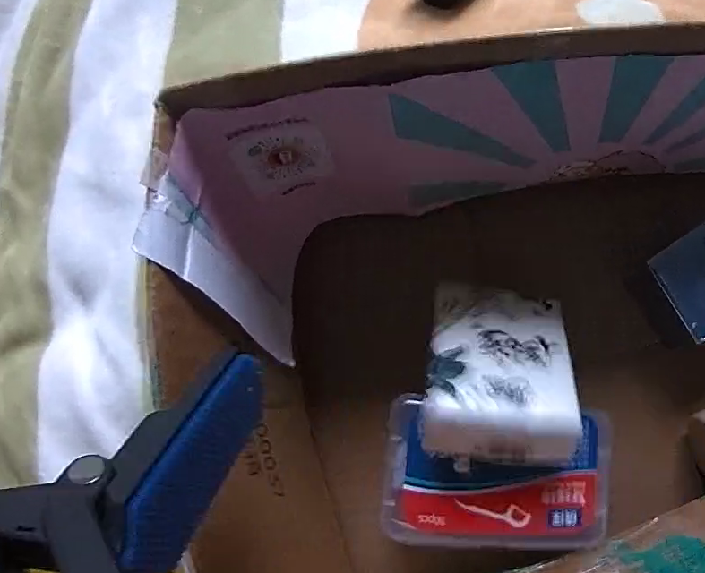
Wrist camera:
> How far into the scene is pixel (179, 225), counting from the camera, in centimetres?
14.0
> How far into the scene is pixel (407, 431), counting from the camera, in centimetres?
18.7
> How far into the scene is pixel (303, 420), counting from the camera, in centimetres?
20.1
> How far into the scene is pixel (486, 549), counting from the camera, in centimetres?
18.7
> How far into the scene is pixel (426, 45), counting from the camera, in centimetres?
12.7
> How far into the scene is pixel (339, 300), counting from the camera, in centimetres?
22.1
